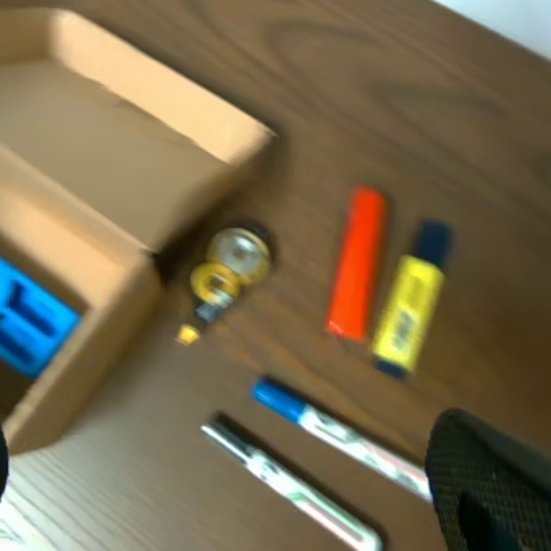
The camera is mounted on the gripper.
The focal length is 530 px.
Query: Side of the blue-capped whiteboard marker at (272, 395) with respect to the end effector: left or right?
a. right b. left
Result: a.
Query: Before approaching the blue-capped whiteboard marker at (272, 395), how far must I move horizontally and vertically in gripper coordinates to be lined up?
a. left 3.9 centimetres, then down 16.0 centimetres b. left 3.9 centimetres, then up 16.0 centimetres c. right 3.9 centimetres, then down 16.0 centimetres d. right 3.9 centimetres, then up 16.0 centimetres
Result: c.
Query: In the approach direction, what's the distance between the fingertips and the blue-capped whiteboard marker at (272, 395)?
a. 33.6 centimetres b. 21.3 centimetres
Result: b.
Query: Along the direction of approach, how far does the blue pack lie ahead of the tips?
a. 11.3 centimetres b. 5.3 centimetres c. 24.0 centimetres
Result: c.
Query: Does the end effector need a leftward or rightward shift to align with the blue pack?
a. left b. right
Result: a.
